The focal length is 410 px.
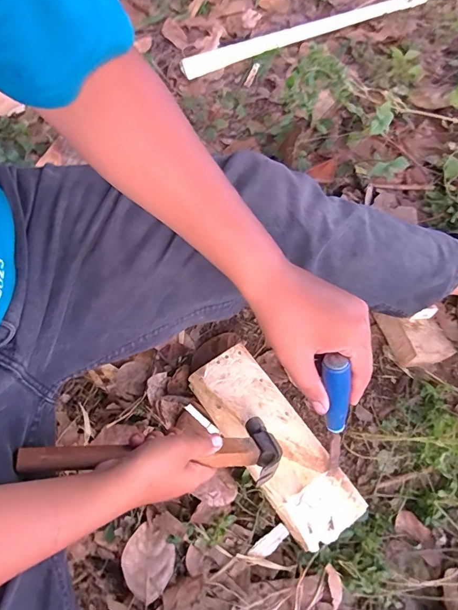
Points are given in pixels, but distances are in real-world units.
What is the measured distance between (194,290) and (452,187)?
58.0 centimetres

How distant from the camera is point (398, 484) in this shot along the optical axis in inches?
21.62

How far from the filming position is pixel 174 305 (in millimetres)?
473

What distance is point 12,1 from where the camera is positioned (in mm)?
230

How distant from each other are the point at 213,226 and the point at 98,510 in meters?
0.253

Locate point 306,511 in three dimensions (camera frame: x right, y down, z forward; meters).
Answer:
(0.094, 0.251, 0.490)

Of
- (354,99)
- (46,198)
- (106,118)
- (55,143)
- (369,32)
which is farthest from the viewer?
(369,32)

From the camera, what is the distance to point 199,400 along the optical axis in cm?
57.5

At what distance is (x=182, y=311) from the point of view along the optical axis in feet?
1.598

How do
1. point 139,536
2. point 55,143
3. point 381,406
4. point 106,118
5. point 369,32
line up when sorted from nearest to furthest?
1. point 106,118
2. point 139,536
3. point 381,406
4. point 55,143
5. point 369,32

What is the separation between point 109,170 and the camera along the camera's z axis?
0.340 meters

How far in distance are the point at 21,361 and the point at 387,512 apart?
48.9 centimetres

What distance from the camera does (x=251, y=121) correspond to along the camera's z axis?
91.5cm

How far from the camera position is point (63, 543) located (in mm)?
312

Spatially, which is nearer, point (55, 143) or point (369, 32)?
point (55, 143)

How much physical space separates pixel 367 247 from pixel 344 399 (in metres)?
0.249

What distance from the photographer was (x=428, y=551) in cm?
50.8

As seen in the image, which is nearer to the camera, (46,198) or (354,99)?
(46,198)

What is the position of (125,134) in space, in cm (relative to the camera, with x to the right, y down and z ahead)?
(-7.9, -12.8, 31.7)

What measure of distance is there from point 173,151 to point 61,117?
9.0 cm

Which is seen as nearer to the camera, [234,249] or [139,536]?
[234,249]

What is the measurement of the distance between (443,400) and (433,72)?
0.775 meters

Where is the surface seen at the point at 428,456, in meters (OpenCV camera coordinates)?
(0.271, 0.207, 0.556)
